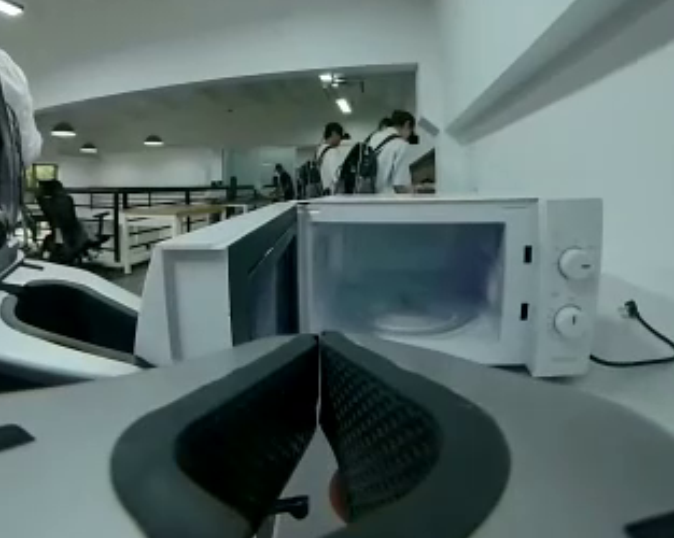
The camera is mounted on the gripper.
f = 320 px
Input: Check whether the distance from the camera to pixel (201, 26) exceeds 570 cm. Reply YES or NO.
Output: NO
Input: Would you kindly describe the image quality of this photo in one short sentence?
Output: The image is rather soft and low in resolution, with blurry background details.
Input: When you look at this photo, can you tell me which of the two, the door at (201, 287) or the open microwave at (448, 276), is positioned farther away from the camera that took it?
Output: the open microwave
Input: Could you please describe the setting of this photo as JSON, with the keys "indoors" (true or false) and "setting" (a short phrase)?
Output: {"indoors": true, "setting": "large open workspace with white walls"}
Input: Work out whether pixel (203, 72) or pixel (319, 321) is the more distant one.
Output: pixel (203, 72)
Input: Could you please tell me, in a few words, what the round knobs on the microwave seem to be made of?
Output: White plastic
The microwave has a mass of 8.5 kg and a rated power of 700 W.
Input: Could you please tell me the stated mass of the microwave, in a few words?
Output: 8.5 kg
